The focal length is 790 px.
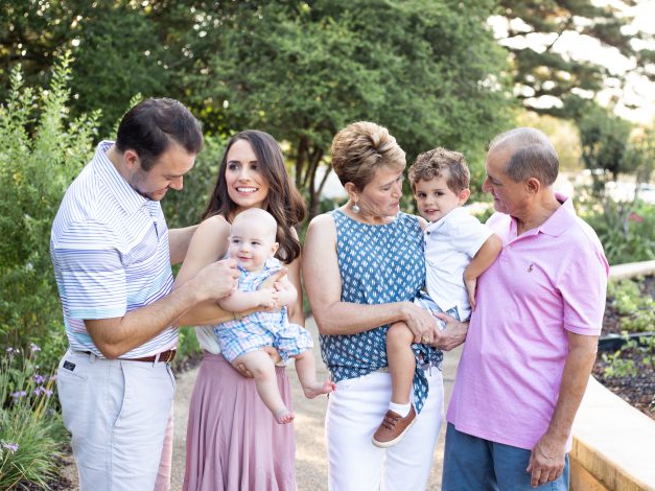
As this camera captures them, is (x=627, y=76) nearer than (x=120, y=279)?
No

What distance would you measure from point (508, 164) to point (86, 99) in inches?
381

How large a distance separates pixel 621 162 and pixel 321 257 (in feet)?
37.9

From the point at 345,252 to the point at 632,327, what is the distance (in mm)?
4473

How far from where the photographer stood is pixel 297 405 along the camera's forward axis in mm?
5863

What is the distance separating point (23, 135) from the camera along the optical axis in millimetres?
5284

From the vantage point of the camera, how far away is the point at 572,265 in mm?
2586

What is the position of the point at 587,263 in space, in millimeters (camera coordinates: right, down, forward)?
(852, 60, 2566)

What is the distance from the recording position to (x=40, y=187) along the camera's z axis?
5051mm

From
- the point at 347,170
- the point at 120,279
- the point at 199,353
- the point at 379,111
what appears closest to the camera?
the point at 120,279

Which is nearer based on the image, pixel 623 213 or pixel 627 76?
pixel 623 213

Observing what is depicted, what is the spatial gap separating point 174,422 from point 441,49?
902 cm

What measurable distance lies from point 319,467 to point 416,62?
827 cm

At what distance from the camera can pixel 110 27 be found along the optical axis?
37.3 ft

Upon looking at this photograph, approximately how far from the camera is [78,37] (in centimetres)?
1155

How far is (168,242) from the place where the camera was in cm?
286

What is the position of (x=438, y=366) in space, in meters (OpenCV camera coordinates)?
(0.43, 0.47, 3.04)

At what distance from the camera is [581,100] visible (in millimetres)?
22521

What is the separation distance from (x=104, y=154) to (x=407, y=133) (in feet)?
31.5

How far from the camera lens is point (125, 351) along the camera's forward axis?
2.46 metres

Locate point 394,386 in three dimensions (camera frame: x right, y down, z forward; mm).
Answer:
(240, 504, 2819)

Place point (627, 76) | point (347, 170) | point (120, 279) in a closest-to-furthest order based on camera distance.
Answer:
point (120, 279) → point (347, 170) → point (627, 76)

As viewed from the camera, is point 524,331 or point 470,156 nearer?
point 524,331
